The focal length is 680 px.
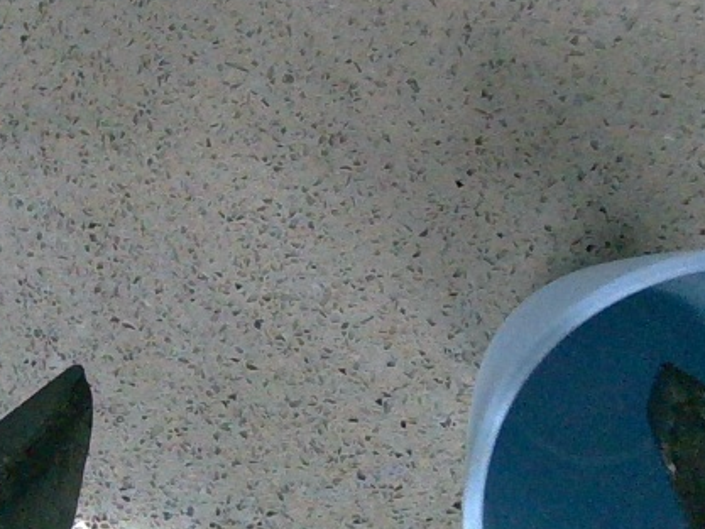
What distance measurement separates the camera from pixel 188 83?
21.5 cm

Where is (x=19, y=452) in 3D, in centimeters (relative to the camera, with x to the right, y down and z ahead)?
(-3.9, 2.2, 7.6)

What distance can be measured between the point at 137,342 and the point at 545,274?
0.424 ft

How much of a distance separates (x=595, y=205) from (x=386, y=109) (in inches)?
2.66

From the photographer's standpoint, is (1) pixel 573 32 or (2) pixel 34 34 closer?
(1) pixel 573 32

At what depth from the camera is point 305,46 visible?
0.211 meters

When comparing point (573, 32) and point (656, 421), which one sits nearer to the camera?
point (656, 421)

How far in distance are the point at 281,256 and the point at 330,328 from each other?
0.027m

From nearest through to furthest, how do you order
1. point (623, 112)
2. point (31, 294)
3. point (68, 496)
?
point (68, 496)
point (623, 112)
point (31, 294)

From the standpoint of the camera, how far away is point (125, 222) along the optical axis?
21.8 centimetres

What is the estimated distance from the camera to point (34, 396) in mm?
88

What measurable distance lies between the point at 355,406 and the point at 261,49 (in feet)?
0.381

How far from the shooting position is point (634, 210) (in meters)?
0.198

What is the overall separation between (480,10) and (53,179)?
5.87 inches

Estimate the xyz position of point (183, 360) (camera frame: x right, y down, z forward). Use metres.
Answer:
(-0.055, 0.031, 0.215)

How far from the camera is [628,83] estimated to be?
0.199 metres

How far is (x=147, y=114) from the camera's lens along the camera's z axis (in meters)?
0.217

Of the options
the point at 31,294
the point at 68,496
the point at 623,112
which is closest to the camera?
the point at 68,496

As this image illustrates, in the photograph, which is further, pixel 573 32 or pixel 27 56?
pixel 27 56

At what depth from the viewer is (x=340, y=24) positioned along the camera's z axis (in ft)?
0.689

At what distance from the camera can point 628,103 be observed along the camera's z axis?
0.653 ft

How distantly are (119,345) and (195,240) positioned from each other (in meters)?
0.043

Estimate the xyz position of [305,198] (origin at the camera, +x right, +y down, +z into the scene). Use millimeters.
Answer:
(-15, -21, 211)
